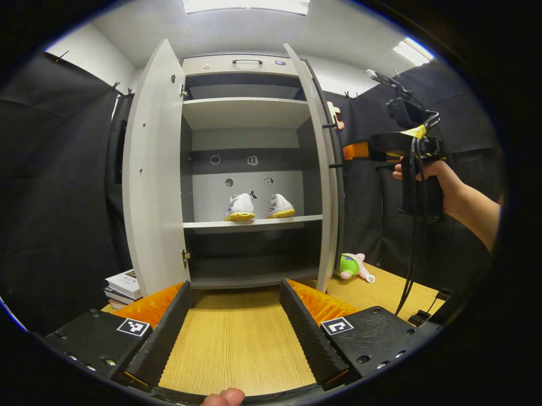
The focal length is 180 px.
At what distance from the camera does point <366, 274> appear?
[A] 59.3 centimeters [B] 30.0 centimeters
-> A
Looking at this photo, would you say point <355, 94> is nearer to the camera than point <283, 269>?
[A] No [B] Yes
-> A
Measure point <366, 274> to point <283, 269>, straight line.
[A] 77.4 centimeters [B] 35.5 centimeters
-> B
Could you estimate how far point <232, 291> is from the camera?
[A] 58.1 centimeters [B] 114.9 centimeters [C] 29.4 centimeters
-> A
the camera and point <288, 274> less than 120 centimeters apart?
[A] No [B] Yes
-> B
I'd like the distance from the camera to point <339, 294>.
[A] 53.0 centimeters [B] 30.7 centimeters
-> A
